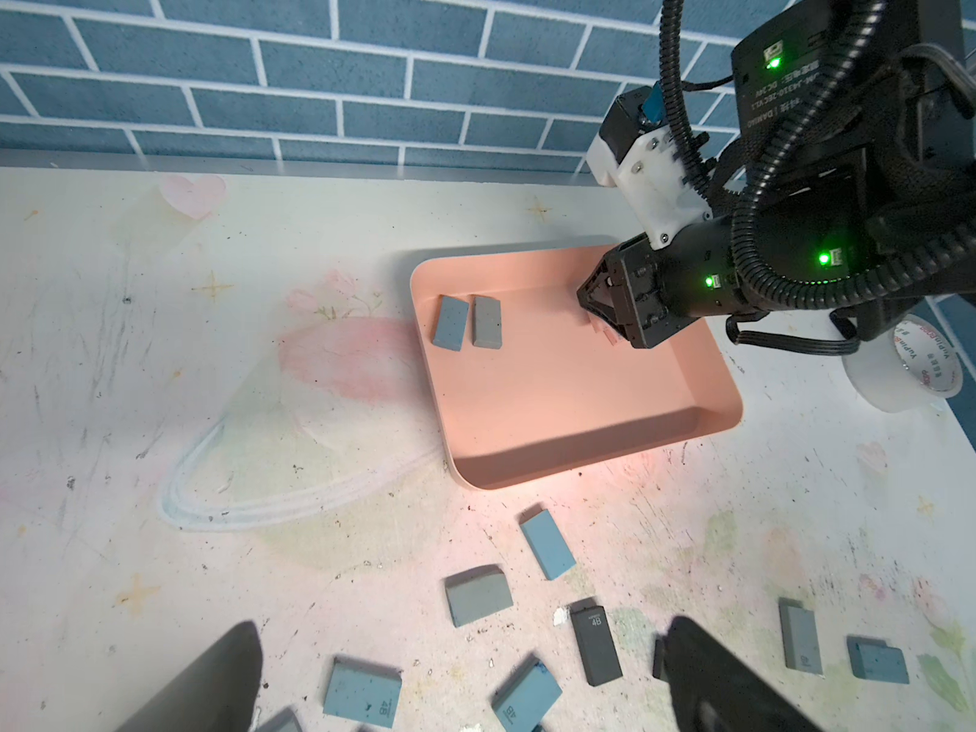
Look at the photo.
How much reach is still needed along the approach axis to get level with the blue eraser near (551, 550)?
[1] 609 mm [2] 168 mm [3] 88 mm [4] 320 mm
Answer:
2
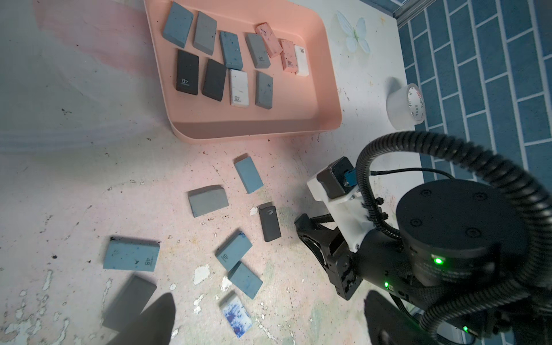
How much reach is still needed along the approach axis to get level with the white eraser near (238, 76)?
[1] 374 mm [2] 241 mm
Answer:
2
